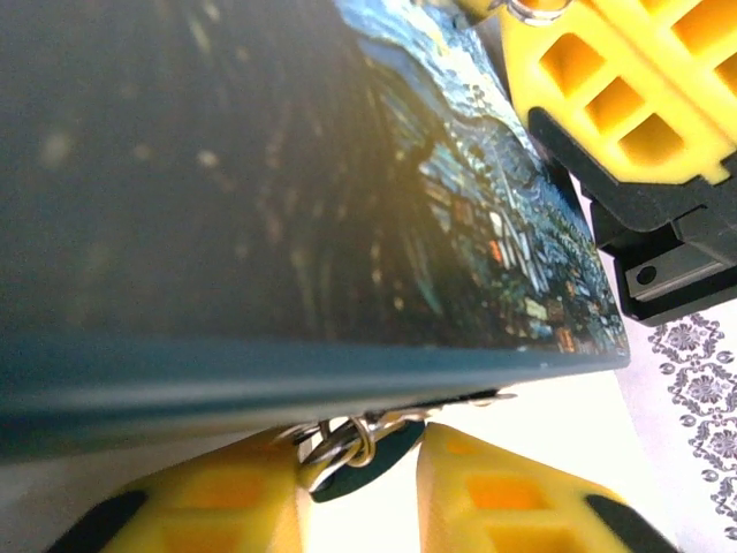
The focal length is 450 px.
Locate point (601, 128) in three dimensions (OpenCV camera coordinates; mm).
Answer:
(50, -32, 93)

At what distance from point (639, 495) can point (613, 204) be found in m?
0.40

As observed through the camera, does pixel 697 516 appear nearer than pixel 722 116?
No

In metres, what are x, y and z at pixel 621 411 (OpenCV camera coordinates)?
(0.255, 0.129, 0.440)

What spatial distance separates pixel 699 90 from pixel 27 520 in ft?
0.43

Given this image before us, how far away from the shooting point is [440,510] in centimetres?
6.6

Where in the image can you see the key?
[371,453]

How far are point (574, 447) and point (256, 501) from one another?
0.941 ft

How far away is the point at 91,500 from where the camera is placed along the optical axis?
0.08 metres

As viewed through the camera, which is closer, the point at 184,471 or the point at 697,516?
the point at 184,471

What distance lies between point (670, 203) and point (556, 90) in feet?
0.11

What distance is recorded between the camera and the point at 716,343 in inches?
19.29

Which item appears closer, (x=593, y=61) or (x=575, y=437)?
(x=593, y=61)

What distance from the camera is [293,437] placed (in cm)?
8.2

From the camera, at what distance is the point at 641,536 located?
5.5 centimetres

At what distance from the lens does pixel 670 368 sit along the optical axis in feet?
1.68

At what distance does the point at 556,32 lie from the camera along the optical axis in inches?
3.32

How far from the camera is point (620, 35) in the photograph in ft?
0.26
